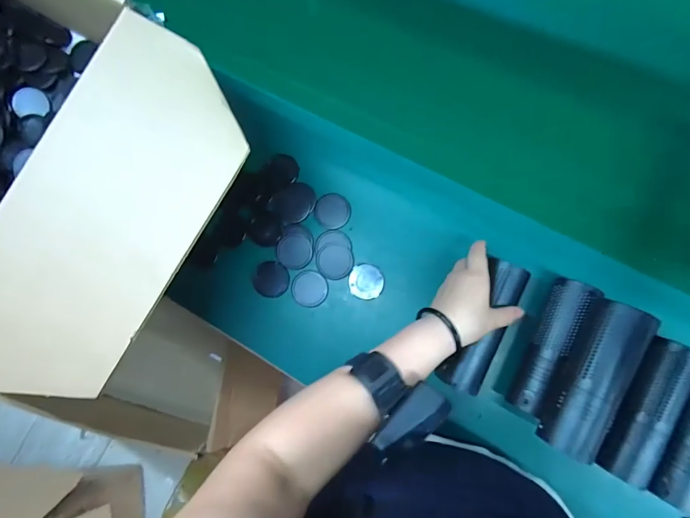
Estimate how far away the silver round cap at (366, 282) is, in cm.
51.6
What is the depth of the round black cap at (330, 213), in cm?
53.4
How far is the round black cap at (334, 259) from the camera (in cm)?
52.3
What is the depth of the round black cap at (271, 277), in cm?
52.9
